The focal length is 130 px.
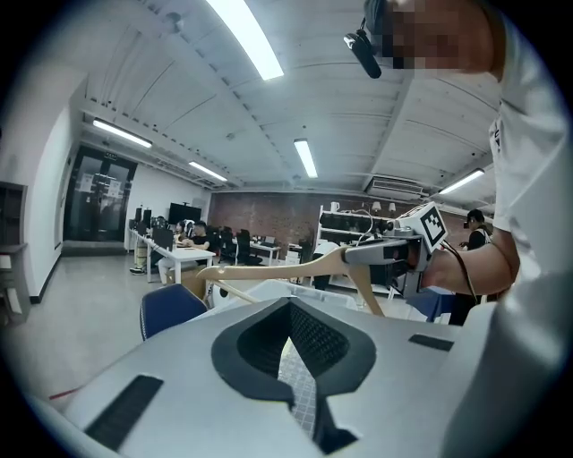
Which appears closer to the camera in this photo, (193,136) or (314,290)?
(314,290)

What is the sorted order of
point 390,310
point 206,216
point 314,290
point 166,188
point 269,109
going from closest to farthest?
point 314,290, point 269,109, point 390,310, point 166,188, point 206,216

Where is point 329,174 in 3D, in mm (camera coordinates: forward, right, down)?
(3270, 1135, -1431)

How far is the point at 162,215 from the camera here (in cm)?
335.0

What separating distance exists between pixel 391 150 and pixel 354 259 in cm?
280.2

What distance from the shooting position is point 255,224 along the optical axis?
439.0 cm

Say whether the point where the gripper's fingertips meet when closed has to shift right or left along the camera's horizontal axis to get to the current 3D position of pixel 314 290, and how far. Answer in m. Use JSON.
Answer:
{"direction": "right", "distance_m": 0.130}

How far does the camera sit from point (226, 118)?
168.0cm

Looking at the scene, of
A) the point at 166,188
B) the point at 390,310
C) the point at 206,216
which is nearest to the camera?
the point at 390,310

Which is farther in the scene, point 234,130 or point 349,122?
point 234,130

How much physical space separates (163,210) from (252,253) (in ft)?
10.60

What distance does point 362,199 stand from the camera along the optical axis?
11.135 feet

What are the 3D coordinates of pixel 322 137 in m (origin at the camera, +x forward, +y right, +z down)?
(1.972, 0.616, -1.563)

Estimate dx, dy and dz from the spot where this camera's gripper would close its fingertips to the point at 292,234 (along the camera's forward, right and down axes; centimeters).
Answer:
(387.3, 17.4, 9.6)

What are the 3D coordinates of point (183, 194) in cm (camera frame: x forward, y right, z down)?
(399.2, -357.5, -123.9)

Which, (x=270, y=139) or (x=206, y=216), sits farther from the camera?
(x=206, y=216)

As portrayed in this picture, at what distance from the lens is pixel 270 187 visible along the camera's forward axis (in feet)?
13.98

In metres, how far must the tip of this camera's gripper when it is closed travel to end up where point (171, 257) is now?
1.86

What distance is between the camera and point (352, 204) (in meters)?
3.49

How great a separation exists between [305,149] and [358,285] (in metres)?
2.12

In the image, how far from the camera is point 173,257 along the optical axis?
129.0 cm

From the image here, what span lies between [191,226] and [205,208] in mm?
2489

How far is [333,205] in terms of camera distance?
3.12m

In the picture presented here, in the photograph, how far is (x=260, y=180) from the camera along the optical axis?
14.309ft

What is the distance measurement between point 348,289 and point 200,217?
5.41 m

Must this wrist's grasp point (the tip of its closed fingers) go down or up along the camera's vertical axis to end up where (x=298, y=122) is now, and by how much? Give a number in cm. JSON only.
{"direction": "up", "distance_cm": 168.3}

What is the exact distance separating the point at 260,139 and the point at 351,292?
3701 mm
